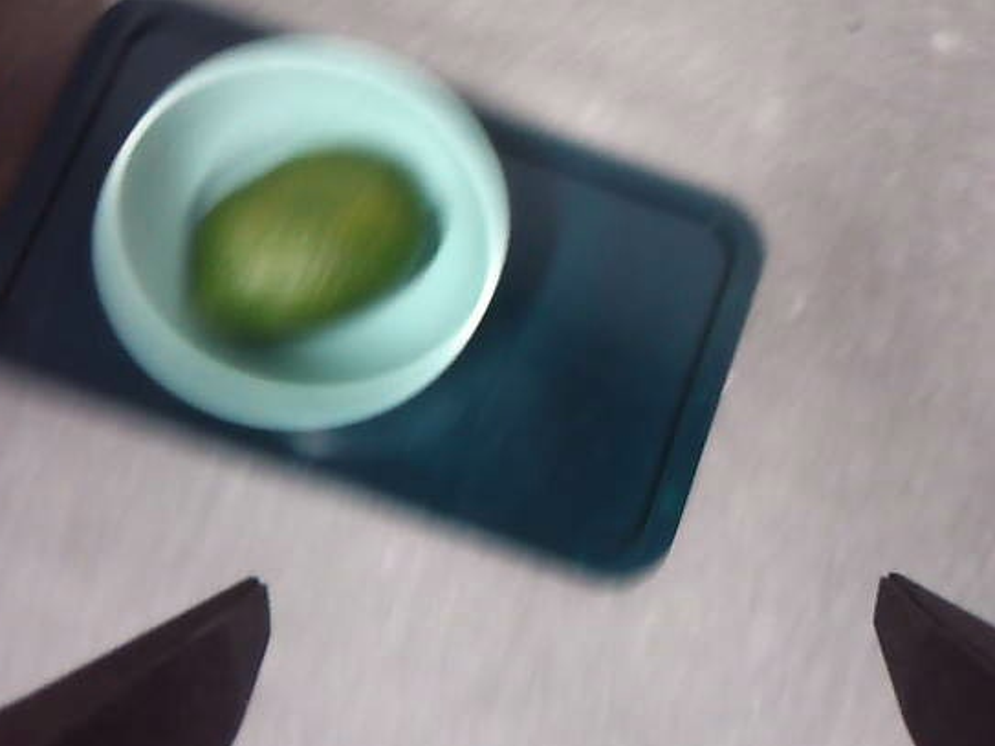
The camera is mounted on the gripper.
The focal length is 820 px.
- How broad is the small dull dark-green rounded avocado, in mm?
- about 50 millimeters
- What is the depth value of the pale teal ceramic bowl, in mm?
- about 266 millimeters
- I'm curious how long the small dull dark-green rounded avocado is. Use mm.
- about 79 millimeters
- how far the dark rectangular tray at <559, 438> from the pale teal ceramic bowl at <266, 103>
Use mm.
- about 150 millimeters
- How far away from the viewer does the small dull dark-green rounded avocado sit, in mm?
- about 261 millimeters
